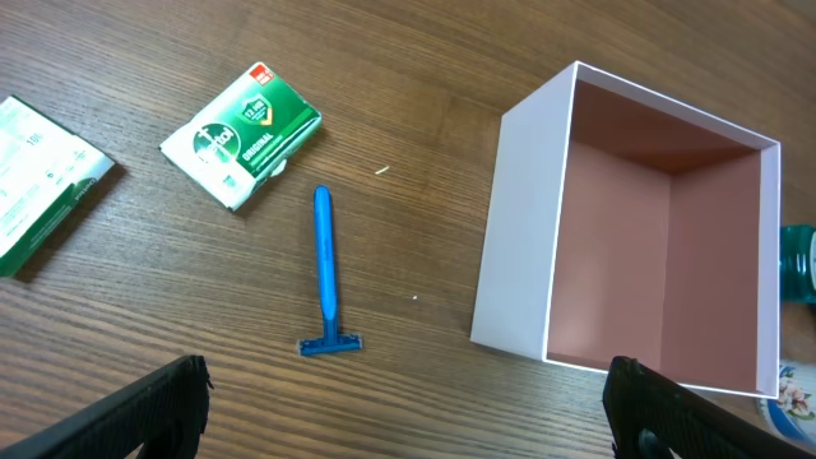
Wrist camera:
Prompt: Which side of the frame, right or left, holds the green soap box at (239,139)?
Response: Left

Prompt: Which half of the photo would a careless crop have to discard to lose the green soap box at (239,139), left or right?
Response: Left

